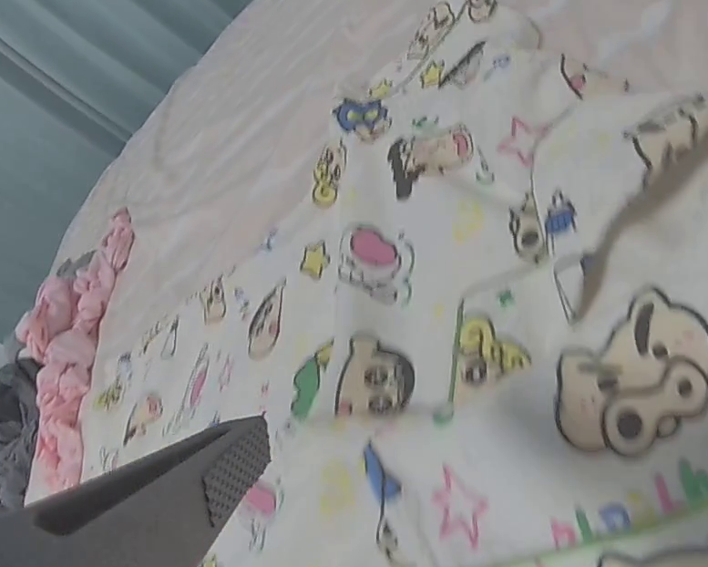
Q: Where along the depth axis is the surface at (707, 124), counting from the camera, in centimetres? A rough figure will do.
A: around 13cm
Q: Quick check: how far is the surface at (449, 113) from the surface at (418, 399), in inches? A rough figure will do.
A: around 6in
